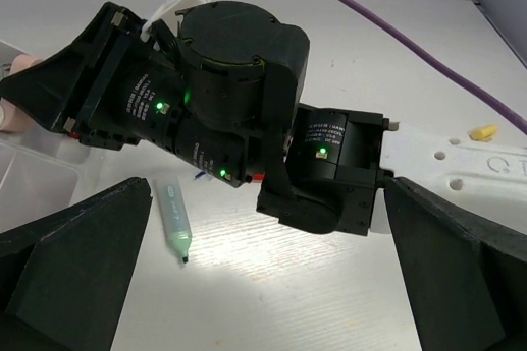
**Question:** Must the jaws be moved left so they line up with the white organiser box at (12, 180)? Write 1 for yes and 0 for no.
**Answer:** 1

